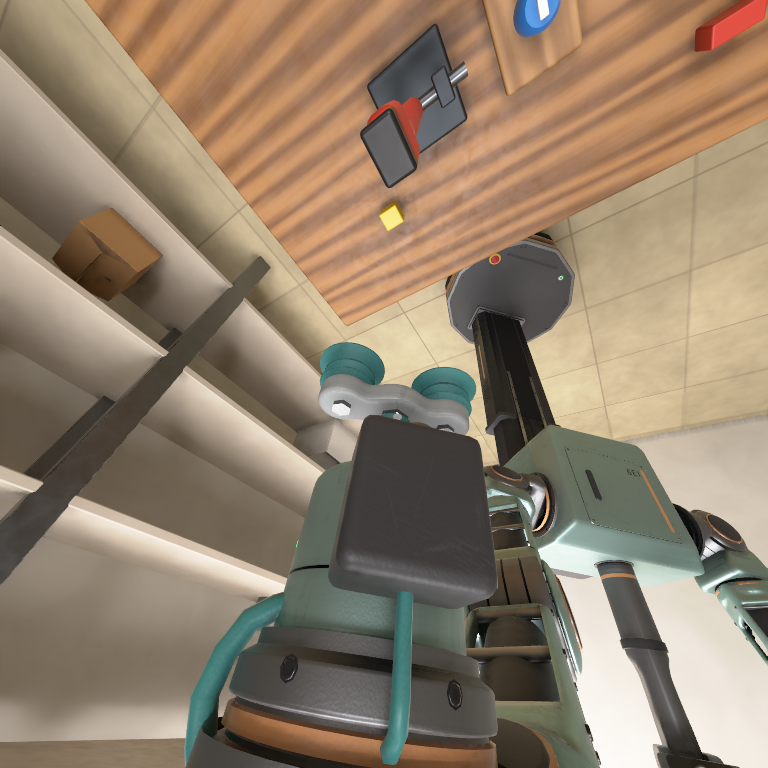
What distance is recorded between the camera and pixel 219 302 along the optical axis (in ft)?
4.389

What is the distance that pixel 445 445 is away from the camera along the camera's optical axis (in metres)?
0.075

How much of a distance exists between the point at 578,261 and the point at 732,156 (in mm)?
573

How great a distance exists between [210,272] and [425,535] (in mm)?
1622

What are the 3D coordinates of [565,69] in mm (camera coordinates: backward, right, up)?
(-525, 315, 546)

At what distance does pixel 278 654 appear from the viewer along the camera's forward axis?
6.1 cm

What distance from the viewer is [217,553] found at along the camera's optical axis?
101.8cm

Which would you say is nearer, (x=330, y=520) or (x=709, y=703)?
(x=330, y=520)

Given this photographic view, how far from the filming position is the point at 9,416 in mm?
1170

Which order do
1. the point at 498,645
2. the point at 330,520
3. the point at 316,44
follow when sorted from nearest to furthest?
the point at 330,520 → the point at 498,645 → the point at 316,44

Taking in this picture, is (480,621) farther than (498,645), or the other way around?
(480,621)

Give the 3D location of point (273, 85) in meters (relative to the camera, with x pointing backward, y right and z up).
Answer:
(-0.582, -0.213, 0.574)

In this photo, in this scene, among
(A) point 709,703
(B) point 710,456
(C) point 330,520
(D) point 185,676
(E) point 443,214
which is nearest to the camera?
(C) point 330,520

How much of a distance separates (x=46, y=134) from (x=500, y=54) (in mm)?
1518

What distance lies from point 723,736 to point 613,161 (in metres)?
2.496

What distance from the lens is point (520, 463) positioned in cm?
73.8

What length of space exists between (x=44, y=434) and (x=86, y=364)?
39.2 centimetres

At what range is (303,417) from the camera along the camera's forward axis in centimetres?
207.6

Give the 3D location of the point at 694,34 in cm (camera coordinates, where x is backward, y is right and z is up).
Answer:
(-48.4, 49.6, 55.8)

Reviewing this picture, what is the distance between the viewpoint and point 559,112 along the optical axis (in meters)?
0.564

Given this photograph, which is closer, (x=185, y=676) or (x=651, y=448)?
(x=185, y=676)

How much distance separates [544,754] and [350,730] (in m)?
0.084

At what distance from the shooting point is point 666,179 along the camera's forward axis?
1.240 meters
